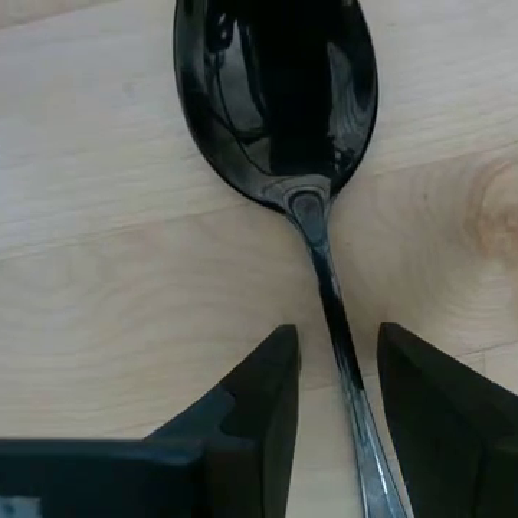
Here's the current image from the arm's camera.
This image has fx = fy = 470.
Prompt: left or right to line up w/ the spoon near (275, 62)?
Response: Left

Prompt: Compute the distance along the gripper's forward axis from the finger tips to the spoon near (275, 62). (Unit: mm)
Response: 8 mm

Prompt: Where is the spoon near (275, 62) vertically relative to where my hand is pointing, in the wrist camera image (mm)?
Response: Up by 62 mm

